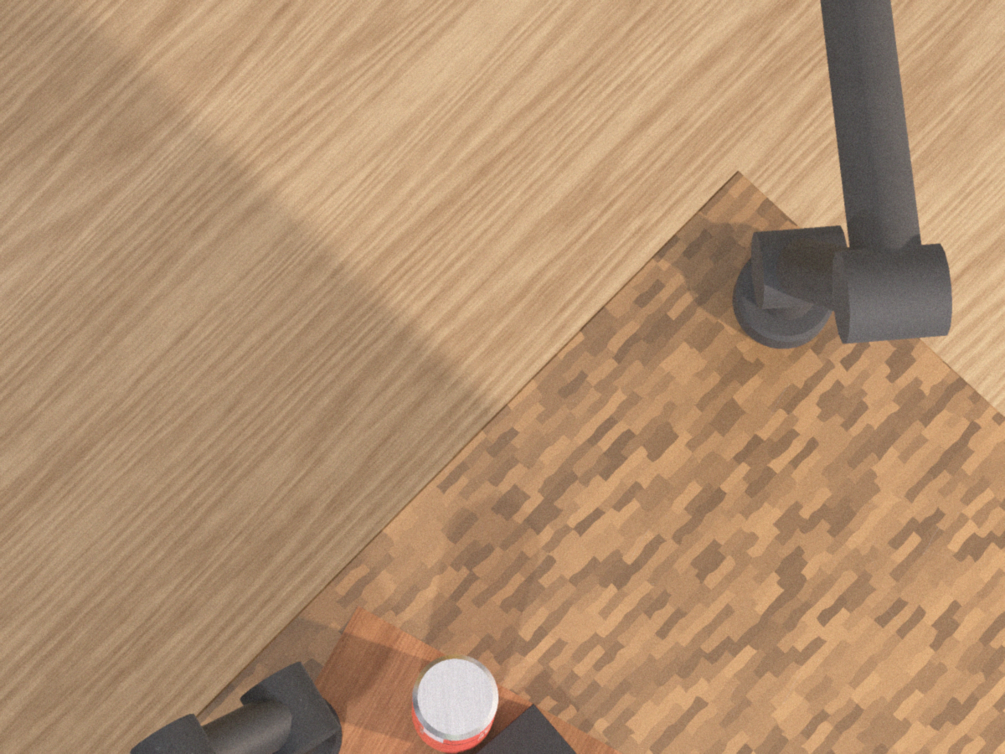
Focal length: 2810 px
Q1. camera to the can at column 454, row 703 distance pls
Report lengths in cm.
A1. 215

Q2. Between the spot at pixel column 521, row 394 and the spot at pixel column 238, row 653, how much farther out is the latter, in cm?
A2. 77

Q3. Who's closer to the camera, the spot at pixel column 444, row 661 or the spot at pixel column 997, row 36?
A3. spot at pixel column 444, row 661

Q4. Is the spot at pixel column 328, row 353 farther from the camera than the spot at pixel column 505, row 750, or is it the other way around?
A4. spot at pixel column 328, row 353

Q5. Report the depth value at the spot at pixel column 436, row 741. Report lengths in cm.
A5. 219

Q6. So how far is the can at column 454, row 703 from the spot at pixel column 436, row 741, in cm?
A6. 6

